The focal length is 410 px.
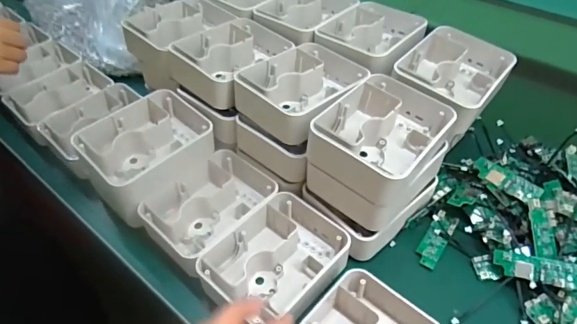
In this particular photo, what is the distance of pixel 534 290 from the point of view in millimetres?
378

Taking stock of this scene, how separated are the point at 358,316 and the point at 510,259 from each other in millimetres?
158

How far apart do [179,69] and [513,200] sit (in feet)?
1.270

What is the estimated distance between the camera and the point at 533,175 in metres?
0.451

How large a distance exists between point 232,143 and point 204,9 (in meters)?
0.224

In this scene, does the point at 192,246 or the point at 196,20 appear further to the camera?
the point at 196,20

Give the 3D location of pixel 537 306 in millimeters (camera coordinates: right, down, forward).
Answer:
(227, 132, 374)

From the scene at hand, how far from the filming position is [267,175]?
45.4 cm

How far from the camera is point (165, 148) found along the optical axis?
467 millimetres

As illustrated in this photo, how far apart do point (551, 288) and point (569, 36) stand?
2.117ft

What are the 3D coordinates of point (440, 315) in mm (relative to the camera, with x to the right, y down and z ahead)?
(140, 141, 378)

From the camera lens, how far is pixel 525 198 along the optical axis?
16.34 inches

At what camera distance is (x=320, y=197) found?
16.58 inches

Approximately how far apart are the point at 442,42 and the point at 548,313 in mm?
304

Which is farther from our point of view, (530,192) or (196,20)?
(196,20)

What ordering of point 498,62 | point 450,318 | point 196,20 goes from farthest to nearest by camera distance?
1. point 196,20
2. point 498,62
3. point 450,318

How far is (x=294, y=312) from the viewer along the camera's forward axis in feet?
1.146

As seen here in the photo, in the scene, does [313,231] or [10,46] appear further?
[10,46]

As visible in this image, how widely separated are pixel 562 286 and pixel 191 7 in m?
0.534

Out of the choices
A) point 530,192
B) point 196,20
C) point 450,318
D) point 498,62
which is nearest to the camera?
point 450,318

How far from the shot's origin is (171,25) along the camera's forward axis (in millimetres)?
517

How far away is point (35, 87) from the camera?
58.0 cm

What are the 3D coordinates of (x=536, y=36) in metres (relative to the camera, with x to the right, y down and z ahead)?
(0.511, -0.259, 0.845)
